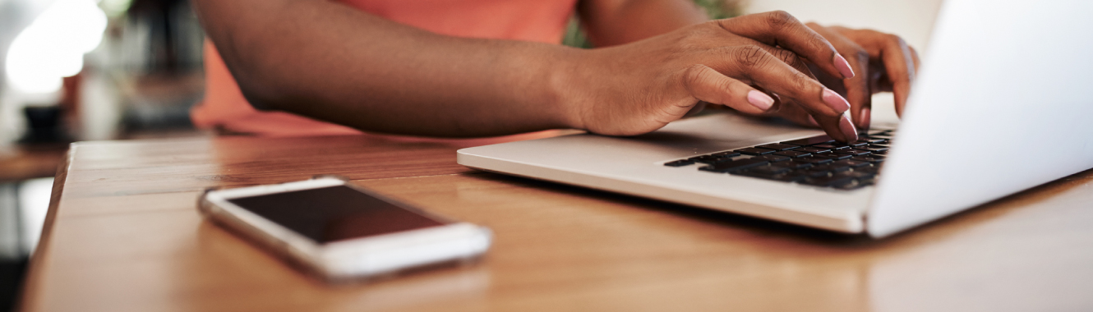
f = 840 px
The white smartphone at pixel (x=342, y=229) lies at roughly 13.5 in from the camera.
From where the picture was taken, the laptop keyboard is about 20.2 in away.
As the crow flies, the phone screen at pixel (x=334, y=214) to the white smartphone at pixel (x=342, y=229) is 1.1 in.
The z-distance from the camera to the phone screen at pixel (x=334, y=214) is 14.4 in.
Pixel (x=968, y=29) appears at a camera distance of 14.1 in.
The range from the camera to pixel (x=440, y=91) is 30.3 in.
